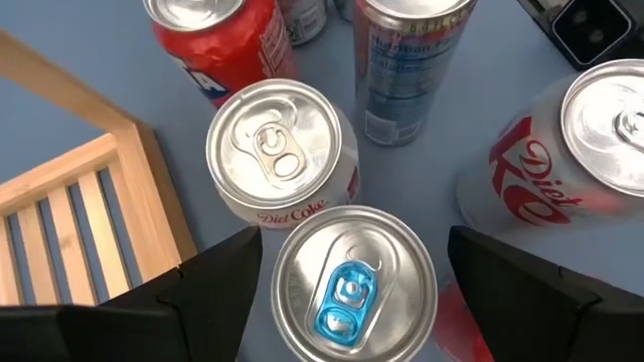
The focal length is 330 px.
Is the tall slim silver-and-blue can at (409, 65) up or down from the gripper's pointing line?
up

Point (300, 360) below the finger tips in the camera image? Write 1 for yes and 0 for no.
1

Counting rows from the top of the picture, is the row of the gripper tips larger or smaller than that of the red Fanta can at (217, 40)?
larger

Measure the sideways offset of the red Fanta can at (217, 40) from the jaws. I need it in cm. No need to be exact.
6 cm to the left

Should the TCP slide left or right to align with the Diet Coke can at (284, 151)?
left

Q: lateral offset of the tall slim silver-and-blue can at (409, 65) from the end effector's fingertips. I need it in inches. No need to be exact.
1 in to the right

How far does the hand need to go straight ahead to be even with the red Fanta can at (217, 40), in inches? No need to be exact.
3 in

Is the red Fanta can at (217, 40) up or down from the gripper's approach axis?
up

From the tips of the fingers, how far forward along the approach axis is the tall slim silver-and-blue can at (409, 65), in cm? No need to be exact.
6 cm

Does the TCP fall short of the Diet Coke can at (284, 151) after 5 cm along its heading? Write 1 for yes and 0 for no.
0

